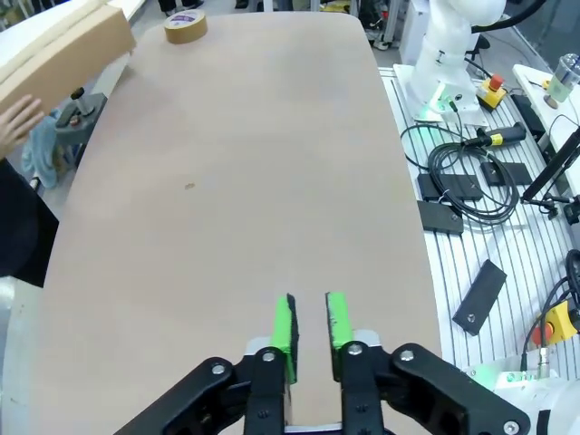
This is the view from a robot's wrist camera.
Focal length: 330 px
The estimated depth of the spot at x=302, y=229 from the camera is 19.2 inches.
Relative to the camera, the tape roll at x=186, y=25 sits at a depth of 27.8 inches.
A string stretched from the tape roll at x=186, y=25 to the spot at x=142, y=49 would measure 5.4 inches.
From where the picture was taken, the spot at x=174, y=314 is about 15.8 inches away.
